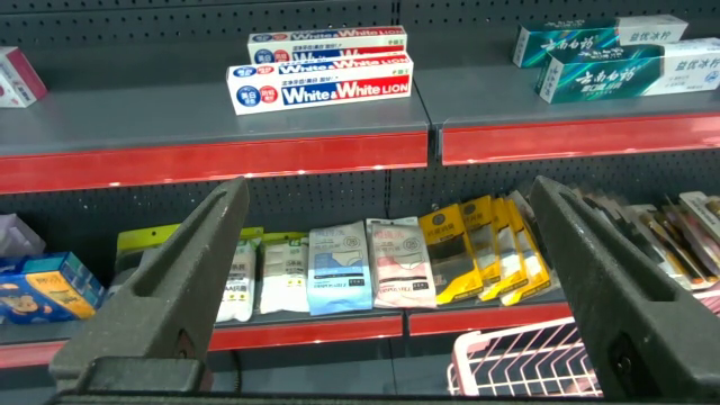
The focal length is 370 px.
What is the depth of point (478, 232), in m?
0.792
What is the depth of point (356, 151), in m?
0.391
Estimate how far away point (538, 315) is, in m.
0.726
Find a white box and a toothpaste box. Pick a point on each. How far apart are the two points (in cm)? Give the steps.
White box: at (24, 90), depth ≈ 45.2 cm
Toothpaste box: at (318, 44), depth ≈ 48.0 cm
Difference across the image ≈ 36.3 cm
Depth difference = 48.0 − 45.2 = 2.8 cm
Distance = √(difference across the image² + depth difference²) = √(36.3² + 2.8²) = 36.4 cm
